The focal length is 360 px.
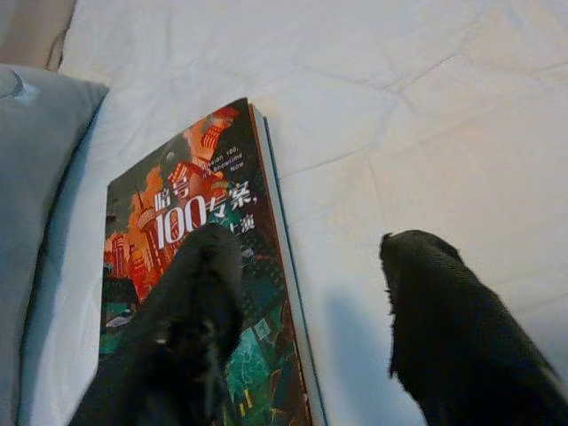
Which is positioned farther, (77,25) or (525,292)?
(77,25)

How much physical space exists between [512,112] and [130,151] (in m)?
0.31

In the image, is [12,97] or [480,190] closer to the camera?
[480,190]

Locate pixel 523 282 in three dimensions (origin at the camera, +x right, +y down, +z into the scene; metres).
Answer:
(0.100, 0.030, 0.150)

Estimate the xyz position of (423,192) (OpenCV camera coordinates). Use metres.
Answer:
(0.072, -0.009, 0.185)

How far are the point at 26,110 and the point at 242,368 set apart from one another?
32.3 cm

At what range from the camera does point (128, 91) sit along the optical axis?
1.312 feet

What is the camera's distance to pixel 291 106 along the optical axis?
25.9cm

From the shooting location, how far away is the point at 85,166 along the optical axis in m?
0.37

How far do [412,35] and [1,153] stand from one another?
0.34 metres

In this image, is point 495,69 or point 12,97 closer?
point 495,69

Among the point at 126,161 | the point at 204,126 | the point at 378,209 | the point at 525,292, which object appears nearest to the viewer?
the point at 525,292

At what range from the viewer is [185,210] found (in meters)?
0.24

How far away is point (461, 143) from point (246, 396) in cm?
16.7

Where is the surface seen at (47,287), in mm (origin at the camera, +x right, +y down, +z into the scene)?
(-203, 66, 306)

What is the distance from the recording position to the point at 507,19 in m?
0.20

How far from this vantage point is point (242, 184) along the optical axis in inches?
8.74

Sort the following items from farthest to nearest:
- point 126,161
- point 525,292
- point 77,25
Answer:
point 77,25 > point 126,161 > point 525,292

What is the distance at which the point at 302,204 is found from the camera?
0.22 meters

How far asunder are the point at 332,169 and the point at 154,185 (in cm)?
13.6

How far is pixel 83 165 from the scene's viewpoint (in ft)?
1.22

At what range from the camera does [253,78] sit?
0.29 m

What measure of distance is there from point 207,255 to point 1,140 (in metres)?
0.33
